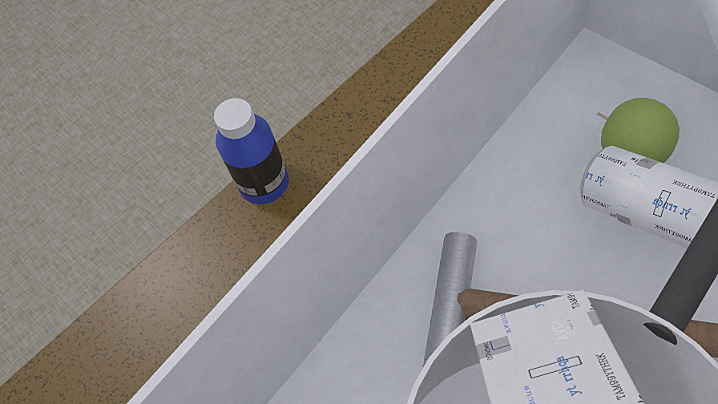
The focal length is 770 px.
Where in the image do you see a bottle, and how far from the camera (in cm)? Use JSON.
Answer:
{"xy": [250, 152], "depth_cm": 62.1}

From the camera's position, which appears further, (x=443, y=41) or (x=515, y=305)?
(x=443, y=41)

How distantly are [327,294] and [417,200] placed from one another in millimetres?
110

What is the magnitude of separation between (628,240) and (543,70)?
178mm

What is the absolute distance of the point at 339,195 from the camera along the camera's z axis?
50.1 centimetres

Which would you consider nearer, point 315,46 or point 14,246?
point 14,246

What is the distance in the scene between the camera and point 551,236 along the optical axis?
63.8 centimetres

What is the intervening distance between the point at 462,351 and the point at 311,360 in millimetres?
166

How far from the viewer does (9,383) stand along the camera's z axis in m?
0.637

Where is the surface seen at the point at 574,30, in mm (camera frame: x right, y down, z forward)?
(200, -159, 717)

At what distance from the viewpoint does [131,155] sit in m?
1.524

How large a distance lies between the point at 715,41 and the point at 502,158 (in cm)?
23.4

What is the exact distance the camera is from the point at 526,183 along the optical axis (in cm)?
66.4

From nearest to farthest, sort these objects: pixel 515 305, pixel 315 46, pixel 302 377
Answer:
pixel 515 305
pixel 302 377
pixel 315 46

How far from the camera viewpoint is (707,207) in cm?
53.6

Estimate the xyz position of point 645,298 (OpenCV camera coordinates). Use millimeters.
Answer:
(224, 75, 603)

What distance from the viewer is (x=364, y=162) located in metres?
0.504

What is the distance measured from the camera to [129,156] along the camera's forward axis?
59.99 inches
